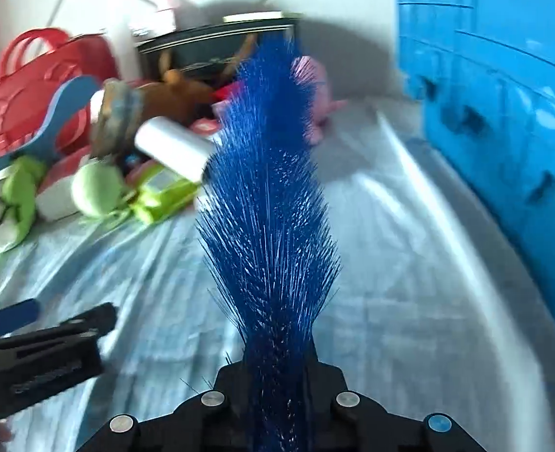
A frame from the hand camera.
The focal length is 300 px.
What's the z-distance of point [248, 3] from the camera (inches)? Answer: 18.9 in
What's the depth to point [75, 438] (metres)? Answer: 0.135 m
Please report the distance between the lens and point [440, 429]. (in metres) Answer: 0.054 m
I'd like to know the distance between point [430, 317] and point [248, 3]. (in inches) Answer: 24.1 in
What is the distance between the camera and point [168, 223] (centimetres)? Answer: 30.5 cm
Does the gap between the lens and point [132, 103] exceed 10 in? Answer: yes
